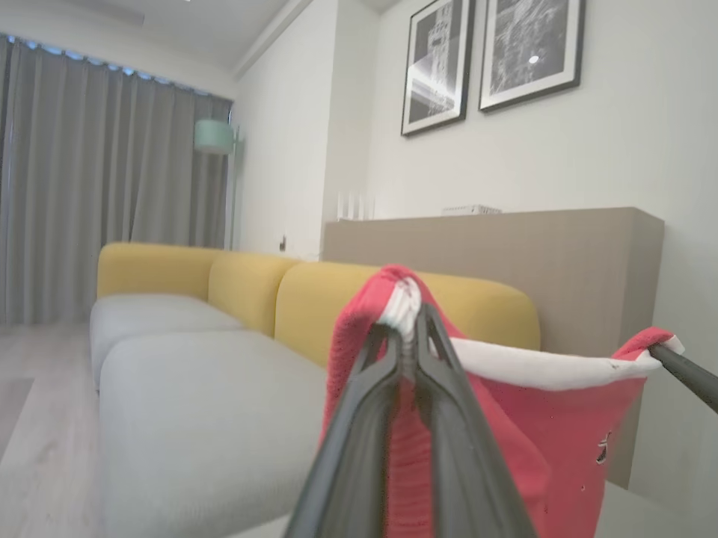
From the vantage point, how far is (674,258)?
35.69 inches

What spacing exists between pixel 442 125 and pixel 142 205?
109.20 inches

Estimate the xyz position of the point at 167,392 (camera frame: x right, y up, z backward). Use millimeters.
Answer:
(-446, -292, -897)

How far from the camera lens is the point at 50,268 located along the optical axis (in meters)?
3.02

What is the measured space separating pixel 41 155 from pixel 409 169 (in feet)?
9.38

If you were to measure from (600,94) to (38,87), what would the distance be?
3.72m

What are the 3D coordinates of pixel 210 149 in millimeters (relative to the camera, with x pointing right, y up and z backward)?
(-1185, 967, -3143)

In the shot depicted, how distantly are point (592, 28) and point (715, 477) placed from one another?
1.42 meters

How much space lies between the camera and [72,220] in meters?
3.09

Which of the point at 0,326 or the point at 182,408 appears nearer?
the point at 182,408

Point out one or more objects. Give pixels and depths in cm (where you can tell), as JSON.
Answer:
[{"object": "white band", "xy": [538, 367]}, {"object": "red garment", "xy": [569, 433]}, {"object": "grey-and-yellow sofa", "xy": [210, 389], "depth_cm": 90.2}]

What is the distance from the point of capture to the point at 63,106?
3.02m

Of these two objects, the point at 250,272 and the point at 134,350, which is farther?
the point at 250,272

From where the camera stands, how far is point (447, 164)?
1661mm

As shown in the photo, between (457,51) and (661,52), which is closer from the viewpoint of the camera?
(661,52)

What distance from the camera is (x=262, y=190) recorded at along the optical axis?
2.86 metres

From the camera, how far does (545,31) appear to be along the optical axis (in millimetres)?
1267

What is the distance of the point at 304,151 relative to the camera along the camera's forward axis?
227.8 centimetres
